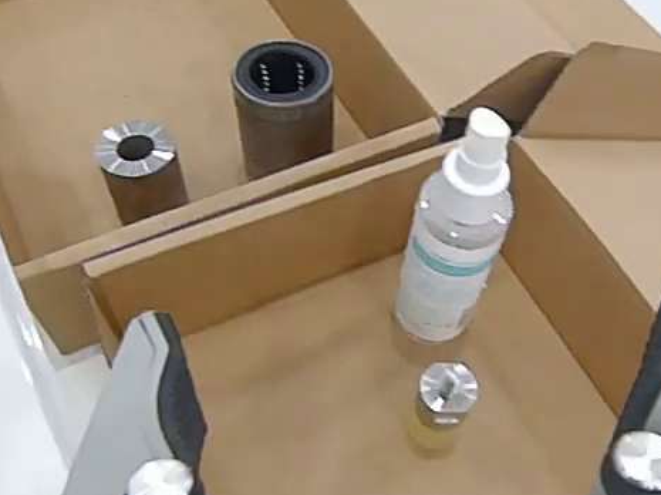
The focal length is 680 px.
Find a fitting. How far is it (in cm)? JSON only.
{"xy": [444, 406], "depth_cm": 29.0}
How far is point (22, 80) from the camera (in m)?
0.411
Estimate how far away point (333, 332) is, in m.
0.352
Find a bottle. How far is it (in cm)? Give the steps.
Location: (457, 236)
Opposite edges: (414, 209), (501, 243)
Apparent size = √((501 − 414)² + (243 − 209)²) = 93 px
True size ≈ 3.9 cm
Depth = focal length × true size / apparent size = 680 × 3.9 / 93 = 28.5 cm
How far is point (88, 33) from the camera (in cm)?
43.9
